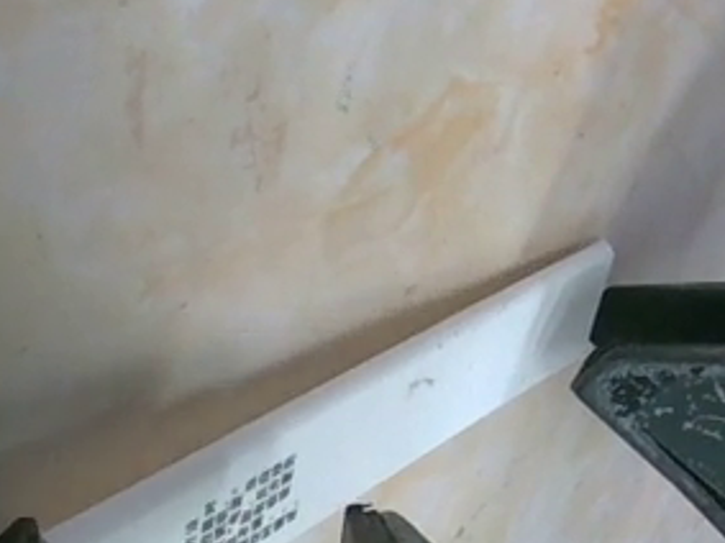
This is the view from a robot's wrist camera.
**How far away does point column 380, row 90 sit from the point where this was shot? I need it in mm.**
168 millimeters.

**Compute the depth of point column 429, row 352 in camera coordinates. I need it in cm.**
19.8 centimeters.

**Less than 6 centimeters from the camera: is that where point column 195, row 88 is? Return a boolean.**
False

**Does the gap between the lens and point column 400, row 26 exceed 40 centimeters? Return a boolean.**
False

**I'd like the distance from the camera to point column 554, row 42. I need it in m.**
0.201 meters.

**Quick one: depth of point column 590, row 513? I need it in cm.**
32.4 centimeters.

